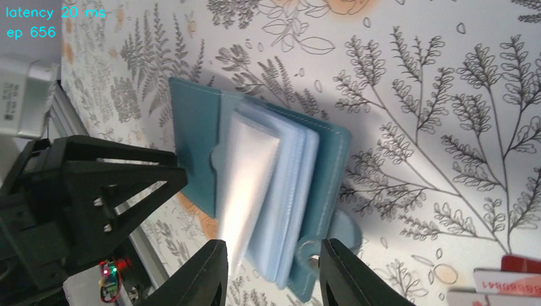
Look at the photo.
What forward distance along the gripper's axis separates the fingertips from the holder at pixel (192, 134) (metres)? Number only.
0.128
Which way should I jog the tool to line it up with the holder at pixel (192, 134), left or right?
left
